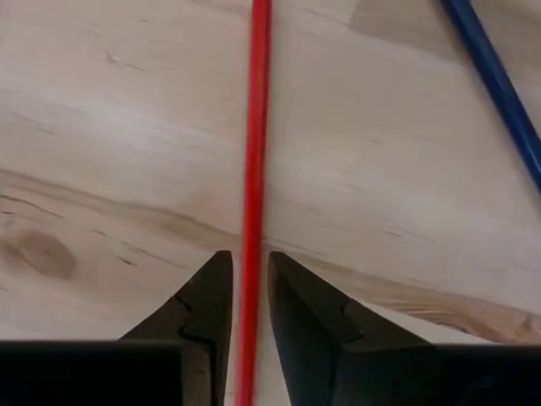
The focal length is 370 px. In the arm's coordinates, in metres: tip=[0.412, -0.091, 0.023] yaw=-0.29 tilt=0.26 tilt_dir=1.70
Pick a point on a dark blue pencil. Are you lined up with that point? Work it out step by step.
Dark blue pencil: at (529, 140)
Where the gripper would land: (257, 246)
Error right in the image ≈ 0.095 m
Error up in the image ≈ 0.040 m
Image right, in the arm's axes = (cos(yaw), sin(yaw)) = (cos(-0.29), sin(-0.29)) = (0.958, -0.286)
Image up, in the arm's axes = (-sin(yaw), cos(yaw)) = (0.286, 0.958)
Move = error right × image right + error up × image up = 0.095 × (0.958, -0.286) + 0.040 × (0.286, 0.958) = (0.102, 0.011) m
New position = tip + move = (0.412, -0.091) + (0.102, 0.011) = (0.514, -0.080) m
Length of the move = √(0.102² + 0.011²) = 0.103 m
Lined up (within 0.02 m)? 0.103 ≥ 0.02, so no
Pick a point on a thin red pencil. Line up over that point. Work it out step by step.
Thin red pencil: at (258, 90)
Where the gripper would land: (257, 246)
Error right in the image ≈ -0.001 m
Error up in the image ≈ 0.058 m
Image right, in the arm's axes = (cos(yaw), sin(yaw)) = (cos(-0.29), sin(-0.29)) = (0.958, -0.286)
Image up, in the arm's axes = (-sin(yaw), cos(yaw)) = (0.286, 0.958)
Move = error right × image right + error up × image up = -0.001 × (0.958, -0.286) + 0.058 × (0.286, 0.958) = (0.016, 0.056) m
New position = tip + move = (0.412, -0.091) + (0.016, 0.056) = (0.428, -0.035) m
Length of the move = √(0.016² + 0.056²) = 0.058 m
Already lined up (within 0.02 m)? 0.058 ≥ 0.02, so no
